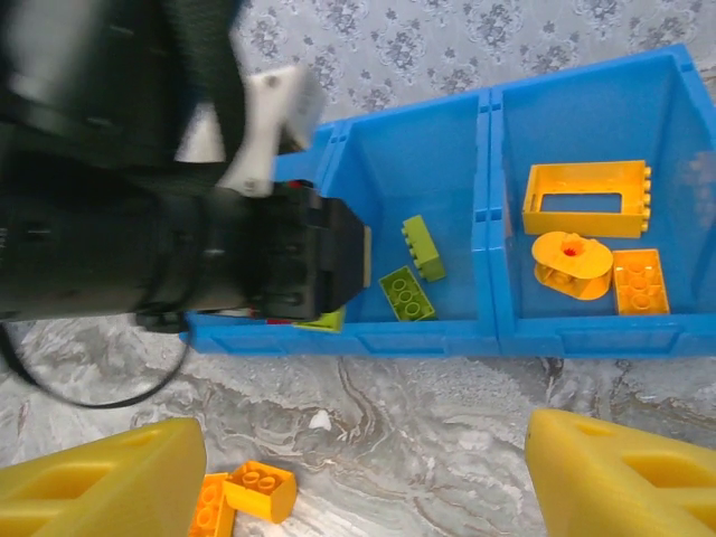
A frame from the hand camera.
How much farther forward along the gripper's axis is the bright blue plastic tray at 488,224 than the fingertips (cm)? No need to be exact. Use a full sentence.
The axial distance from the jaws to the bright blue plastic tray at 488,224 is 22 cm.
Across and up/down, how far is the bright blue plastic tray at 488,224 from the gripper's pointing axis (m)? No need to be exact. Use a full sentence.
Aligning the claw with the bright blue plastic tray at 488,224 in gripper coordinates takes 0.09 m to the right and 0.03 m down.
